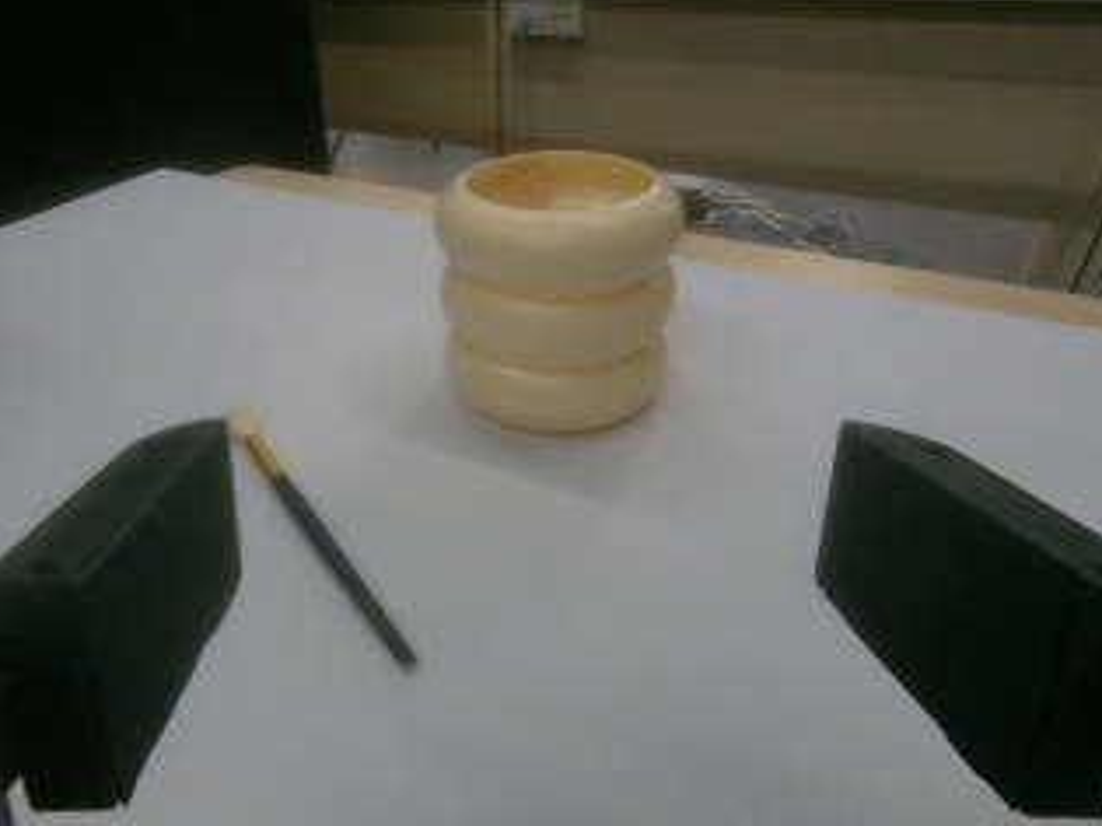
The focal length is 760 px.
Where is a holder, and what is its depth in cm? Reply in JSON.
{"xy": [557, 292], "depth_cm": 29.1}
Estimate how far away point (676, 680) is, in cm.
23.0
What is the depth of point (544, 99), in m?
1.69
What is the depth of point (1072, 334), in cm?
38.7
